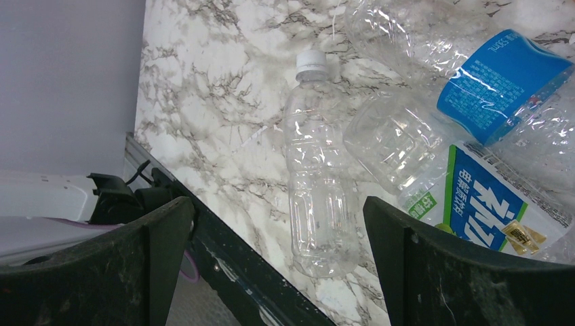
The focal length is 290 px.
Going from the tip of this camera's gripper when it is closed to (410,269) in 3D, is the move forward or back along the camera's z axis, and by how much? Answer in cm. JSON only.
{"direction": "back", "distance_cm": 5.5}

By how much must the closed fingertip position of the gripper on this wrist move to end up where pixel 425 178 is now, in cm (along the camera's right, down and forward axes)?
(9.4, -1.0, 3.8)

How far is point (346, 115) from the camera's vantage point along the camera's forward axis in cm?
30.2

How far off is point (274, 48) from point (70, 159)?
61.9cm

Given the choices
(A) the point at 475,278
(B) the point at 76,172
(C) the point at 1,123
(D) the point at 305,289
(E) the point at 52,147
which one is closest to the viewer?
(A) the point at 475,278

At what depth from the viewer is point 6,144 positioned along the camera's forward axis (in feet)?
1.993

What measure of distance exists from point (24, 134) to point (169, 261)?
728 millimetres

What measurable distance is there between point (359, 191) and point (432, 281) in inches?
8.58

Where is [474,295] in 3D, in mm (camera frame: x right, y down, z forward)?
(40, 28, 62)

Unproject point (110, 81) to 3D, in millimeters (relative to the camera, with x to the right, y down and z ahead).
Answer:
(-424, -197, 690)

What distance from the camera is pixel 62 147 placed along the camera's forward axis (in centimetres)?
67.7

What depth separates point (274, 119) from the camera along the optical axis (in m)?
0.376

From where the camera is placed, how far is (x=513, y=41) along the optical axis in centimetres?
16.3

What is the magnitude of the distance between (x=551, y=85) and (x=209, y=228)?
0.472 m

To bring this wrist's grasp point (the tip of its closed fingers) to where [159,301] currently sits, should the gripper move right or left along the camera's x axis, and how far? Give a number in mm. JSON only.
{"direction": "left", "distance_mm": 42}

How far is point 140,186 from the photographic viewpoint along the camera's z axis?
25.79 inches

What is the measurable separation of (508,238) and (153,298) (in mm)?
178

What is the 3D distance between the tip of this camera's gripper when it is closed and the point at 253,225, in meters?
0.280

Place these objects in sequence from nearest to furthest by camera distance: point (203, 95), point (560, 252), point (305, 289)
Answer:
1. point (560, 252)
2. point (305, 289)
3. point (203, 95)

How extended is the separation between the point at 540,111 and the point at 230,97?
1.205 ft

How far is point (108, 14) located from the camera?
25.01 inches

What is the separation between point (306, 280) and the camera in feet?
1.155

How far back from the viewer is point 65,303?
0.063 m

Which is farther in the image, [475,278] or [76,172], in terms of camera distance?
[76,172]

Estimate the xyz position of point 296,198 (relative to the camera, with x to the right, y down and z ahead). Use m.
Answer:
(0.008, 0.040, 0.351)

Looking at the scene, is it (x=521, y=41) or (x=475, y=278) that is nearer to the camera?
(x=475, y=278)
